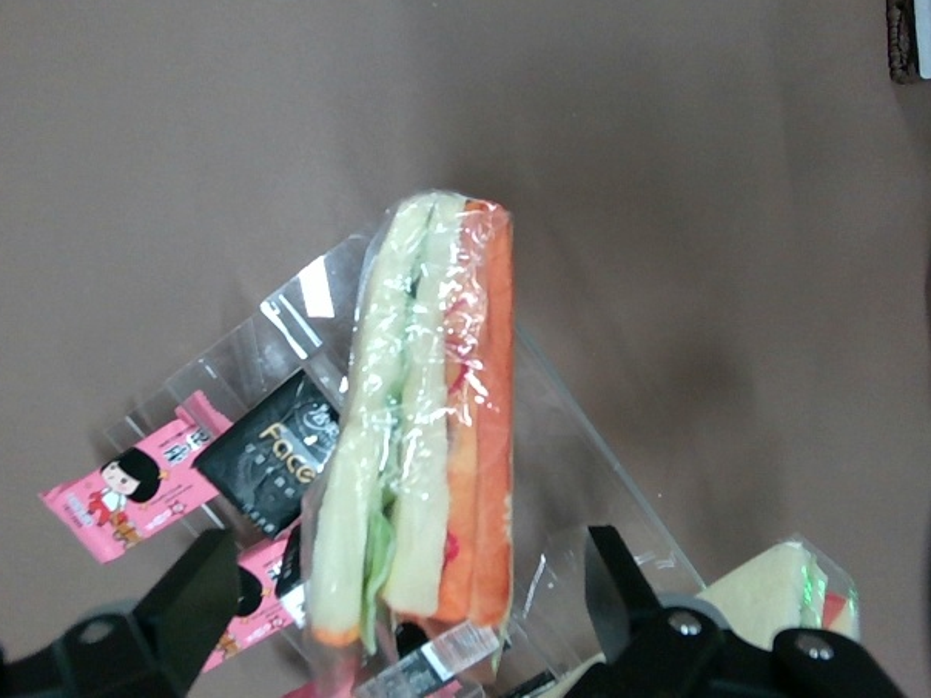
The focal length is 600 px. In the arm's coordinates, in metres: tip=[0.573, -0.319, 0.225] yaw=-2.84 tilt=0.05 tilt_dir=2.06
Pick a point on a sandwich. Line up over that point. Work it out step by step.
Sandwich: at (415, 438)
Where the gripper would land: (416, 532)
Offset right in the picture ≈ 0.000 m
Offset up in the picture ≈ 0.023 m
Picture right, in the arm's axes = (cos(yaw), sin(yaw)) = (cos(-2.84), sin(-2.84)) = (-0.955, -0.297)
Picture up, in the arm's axes = (-sin(yaw), cos(yaw)) = (0.297, -0.955)
Move = offset right × picture right + offset up × picture up = 0.000 × (-0.955, -0.297) + 0.023 × (0.297, -0.955) = (0.007, -0.022) m
Goal = tip + move = (0.573, -0.319) + (0.007, -0.022) = (0.580, -0.341) m
Length of the move = √(0.007² + (-0.022)²) = 0.023 m
Lined up to begin with (within 0.02 m)? 0.023 ≥ 0.02, so no
